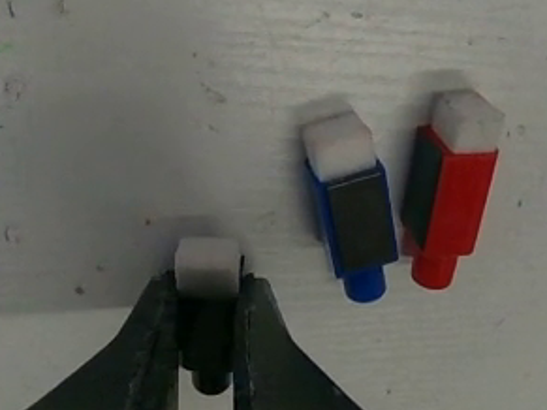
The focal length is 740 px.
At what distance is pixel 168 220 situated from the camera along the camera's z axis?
0.14 meters

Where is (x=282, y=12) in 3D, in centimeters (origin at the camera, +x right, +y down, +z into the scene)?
(0.2, -3.4, 12.6)

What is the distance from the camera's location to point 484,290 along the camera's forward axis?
173mm

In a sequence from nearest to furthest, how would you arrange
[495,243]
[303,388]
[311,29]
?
[303,388] → [311,29] → [495,243]

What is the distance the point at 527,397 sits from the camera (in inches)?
7.82

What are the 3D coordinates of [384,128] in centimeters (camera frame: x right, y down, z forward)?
(2.2, -1.5, 14.3)

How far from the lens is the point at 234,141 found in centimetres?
13.8

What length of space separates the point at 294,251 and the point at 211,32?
52 mm

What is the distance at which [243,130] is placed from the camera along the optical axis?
0.14 metres

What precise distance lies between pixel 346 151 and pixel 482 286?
0.196 feet

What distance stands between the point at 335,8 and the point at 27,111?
5.7cm

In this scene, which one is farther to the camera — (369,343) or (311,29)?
(369,343)

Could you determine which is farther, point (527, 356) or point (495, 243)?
point (527, 356)

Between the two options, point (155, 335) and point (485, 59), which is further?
point (485, 59)

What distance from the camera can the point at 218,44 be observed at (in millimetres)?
127

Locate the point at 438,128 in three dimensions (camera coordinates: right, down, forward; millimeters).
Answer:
(31, -15, 139)

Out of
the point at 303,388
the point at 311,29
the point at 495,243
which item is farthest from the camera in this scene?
the point at 495,243

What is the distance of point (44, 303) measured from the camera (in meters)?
0.15

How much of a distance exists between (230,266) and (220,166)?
1.9cm

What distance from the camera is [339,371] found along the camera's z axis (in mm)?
179

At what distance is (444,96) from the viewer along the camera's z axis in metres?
0.14

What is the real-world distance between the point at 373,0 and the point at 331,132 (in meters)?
0.03

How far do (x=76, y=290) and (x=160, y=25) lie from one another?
2.34 inches
